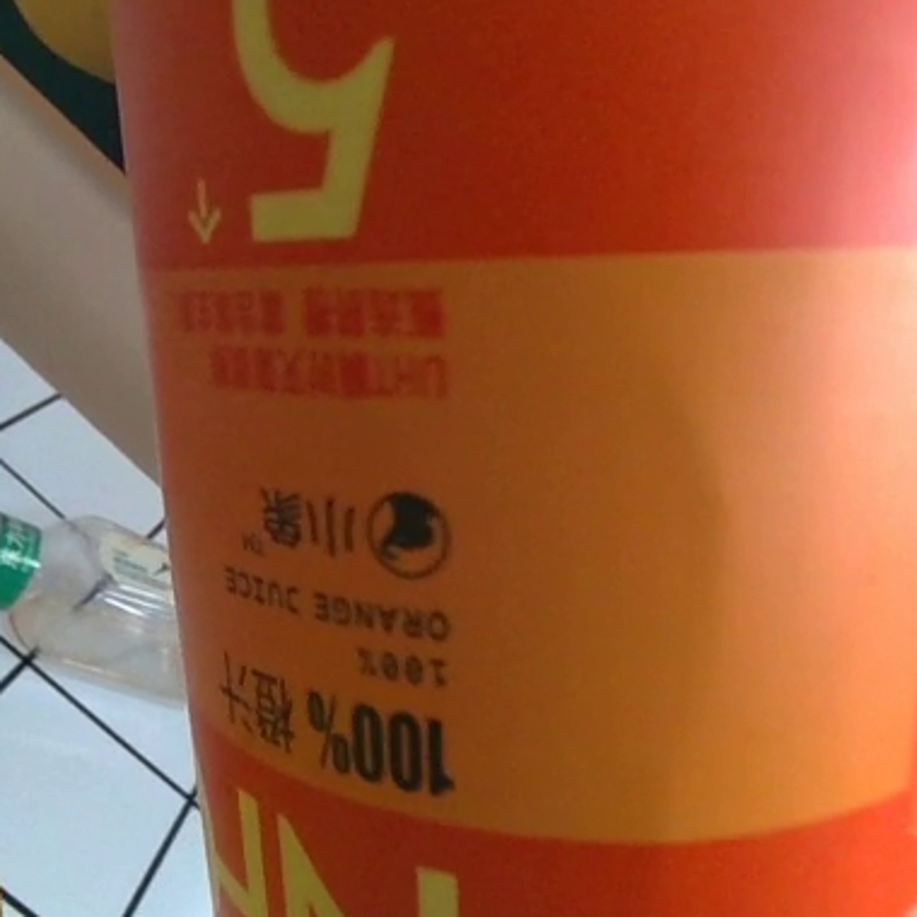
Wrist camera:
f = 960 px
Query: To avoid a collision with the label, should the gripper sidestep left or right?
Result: right
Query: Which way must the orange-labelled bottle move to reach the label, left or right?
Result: left
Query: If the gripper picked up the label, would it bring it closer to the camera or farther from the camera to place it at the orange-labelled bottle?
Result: closer
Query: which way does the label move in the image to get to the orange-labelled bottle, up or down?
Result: up
